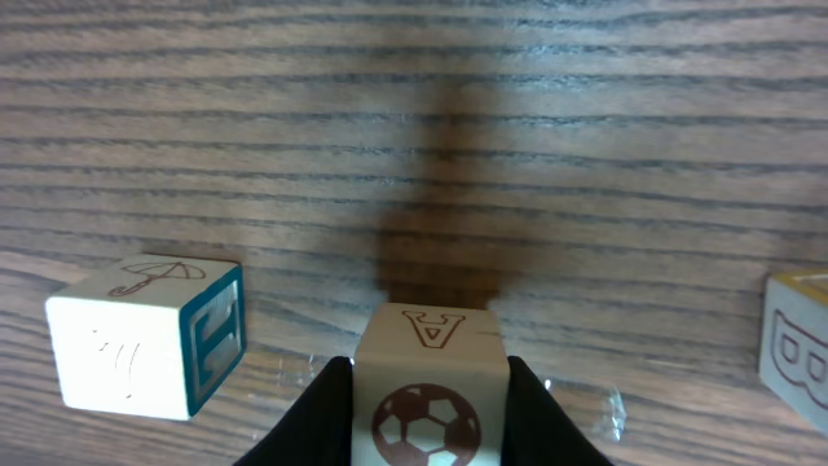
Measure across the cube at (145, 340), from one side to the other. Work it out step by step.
Real span: about 4.1 cm
Edge pixels: (145, 255), (145, 414)
Span in pixels = 414 - 255 = 159 px
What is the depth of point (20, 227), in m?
0.120
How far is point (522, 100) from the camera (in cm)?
9.9
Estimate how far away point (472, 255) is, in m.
0.111
